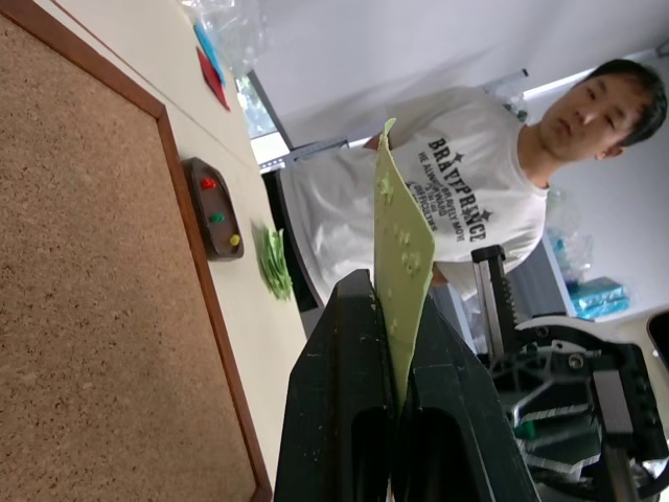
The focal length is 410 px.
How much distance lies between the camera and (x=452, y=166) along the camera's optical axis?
95.9cm

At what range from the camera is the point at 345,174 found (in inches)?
37.77

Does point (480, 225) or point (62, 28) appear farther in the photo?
point (480, 225)

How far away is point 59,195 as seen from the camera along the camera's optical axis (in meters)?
0.168

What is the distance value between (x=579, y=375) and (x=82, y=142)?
0.754 ft

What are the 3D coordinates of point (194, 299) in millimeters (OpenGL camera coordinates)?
(-90, -30, -269)

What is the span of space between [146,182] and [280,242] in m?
0.341

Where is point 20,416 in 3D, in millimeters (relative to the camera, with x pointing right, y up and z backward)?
(-95, -50, -125)

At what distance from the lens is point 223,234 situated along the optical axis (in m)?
0.354

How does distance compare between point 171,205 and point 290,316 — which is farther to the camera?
point 290,316

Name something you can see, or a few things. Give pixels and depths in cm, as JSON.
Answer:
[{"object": "green note", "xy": [404, 246], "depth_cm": 6.5}]

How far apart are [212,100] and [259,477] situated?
1.325 feet

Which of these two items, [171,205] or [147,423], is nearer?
[147,423]

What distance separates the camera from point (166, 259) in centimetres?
24.4

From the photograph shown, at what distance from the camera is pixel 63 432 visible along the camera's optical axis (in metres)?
0.138

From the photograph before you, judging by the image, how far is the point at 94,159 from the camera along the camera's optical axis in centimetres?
20.0

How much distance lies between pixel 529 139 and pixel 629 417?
95.1cm

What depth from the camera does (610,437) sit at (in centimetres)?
13.0
